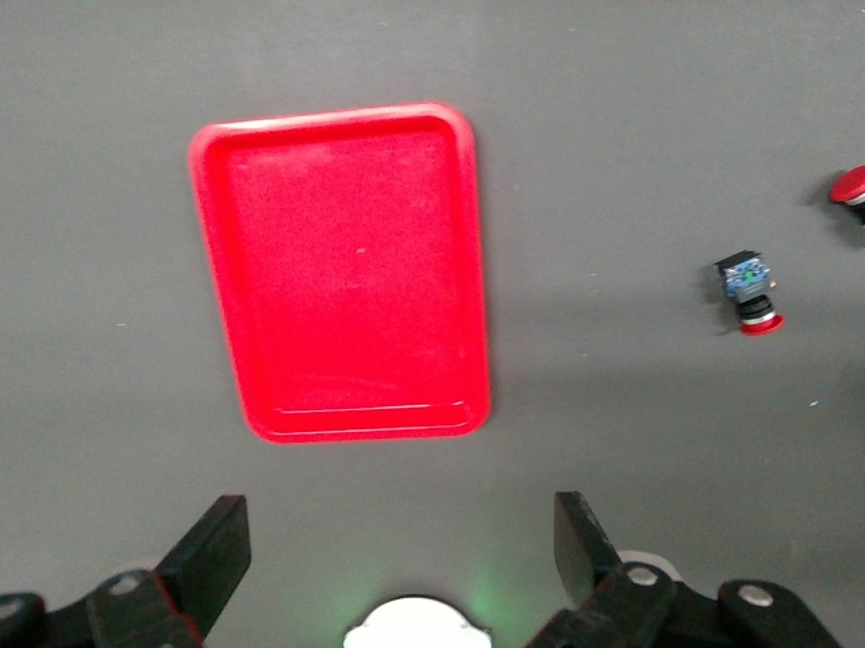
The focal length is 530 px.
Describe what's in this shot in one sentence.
A red rectangular tray lies on a grey surface between black gripper fingers at the bottom, with a small push-button-like part to its right and another red-topped item cut off at the right edge.
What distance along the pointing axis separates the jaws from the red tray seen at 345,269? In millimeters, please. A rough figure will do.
Approximately 383 mm.
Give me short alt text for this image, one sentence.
Wrist camera view of a red tray and small red-capped parts on a grey surface.
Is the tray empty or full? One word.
Empty
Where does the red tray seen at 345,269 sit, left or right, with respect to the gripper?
Left.
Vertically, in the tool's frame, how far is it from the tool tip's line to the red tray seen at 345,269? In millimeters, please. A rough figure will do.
Up 91 mm.
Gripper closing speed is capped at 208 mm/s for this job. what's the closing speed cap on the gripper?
208 mm/s
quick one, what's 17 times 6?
It's 102
